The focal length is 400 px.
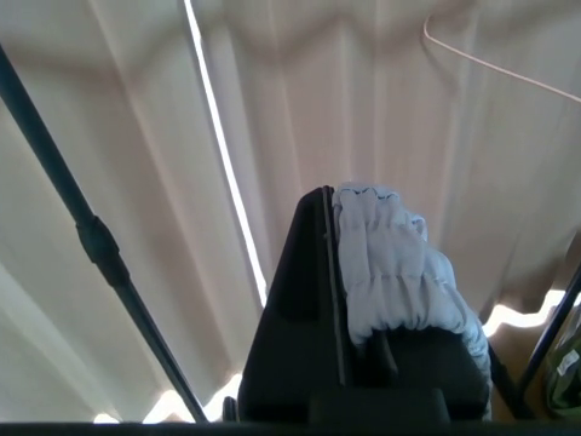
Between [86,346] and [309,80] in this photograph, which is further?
[86,346]

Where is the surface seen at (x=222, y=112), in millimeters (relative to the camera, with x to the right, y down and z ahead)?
(-95, -149, 568)

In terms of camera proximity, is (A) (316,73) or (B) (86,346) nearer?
(A) (316,73)

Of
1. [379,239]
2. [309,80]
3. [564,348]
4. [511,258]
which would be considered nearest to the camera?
[379,239]

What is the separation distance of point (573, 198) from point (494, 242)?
19.8 cm

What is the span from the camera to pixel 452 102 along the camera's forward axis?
0.653 metres

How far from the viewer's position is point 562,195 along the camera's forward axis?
86.5 centimetres

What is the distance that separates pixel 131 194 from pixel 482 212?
708mm

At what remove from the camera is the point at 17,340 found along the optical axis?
82.7cm

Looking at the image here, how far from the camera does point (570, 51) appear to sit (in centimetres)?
63.5

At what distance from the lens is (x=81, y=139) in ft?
1.896

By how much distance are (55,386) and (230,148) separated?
76.8 centimetres

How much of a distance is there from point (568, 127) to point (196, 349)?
0.962 metres

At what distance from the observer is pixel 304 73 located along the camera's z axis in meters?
0.580

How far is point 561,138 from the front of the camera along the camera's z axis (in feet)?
2.480

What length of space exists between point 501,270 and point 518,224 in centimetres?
17.3

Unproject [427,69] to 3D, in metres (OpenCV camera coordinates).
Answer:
(0.214, -0.230, 0.607)

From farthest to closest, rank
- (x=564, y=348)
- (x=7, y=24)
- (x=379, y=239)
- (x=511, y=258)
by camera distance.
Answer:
(x=511, y=258), (x=564, y=348), (x=7, y=24), (x=379, y=239)

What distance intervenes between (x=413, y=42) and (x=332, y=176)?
0.815 ft

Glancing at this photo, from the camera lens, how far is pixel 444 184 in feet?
2.537

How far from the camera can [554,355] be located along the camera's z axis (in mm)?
783

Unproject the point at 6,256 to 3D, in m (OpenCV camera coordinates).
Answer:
(-0.461, 0.062, 0.665)

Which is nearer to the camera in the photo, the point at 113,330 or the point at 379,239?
the point at 379,239
